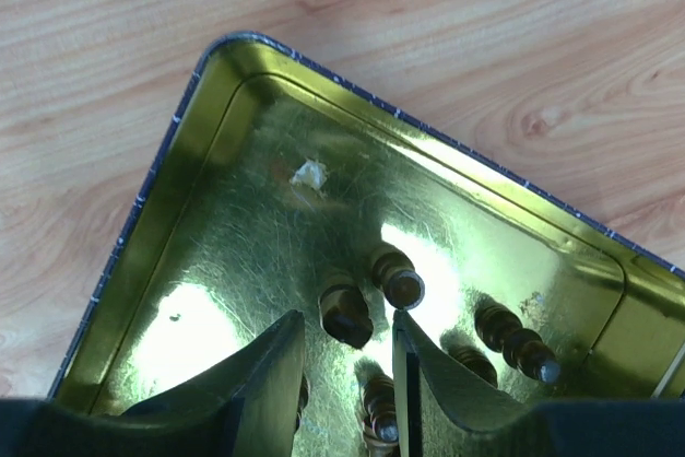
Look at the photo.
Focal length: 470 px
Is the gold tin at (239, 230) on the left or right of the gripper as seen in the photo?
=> left
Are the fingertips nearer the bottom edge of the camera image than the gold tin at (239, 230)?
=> yes
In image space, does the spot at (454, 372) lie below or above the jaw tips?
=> below
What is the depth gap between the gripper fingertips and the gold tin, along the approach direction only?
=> 3.8 centimeters
